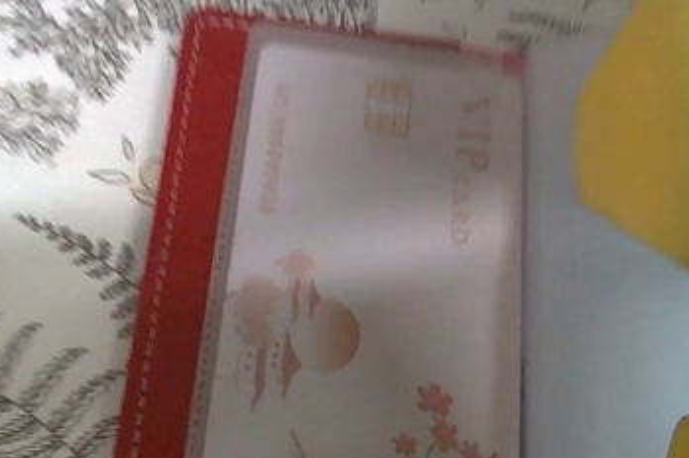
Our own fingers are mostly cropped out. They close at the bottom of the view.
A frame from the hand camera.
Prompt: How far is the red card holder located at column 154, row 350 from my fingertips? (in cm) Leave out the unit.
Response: 5.2

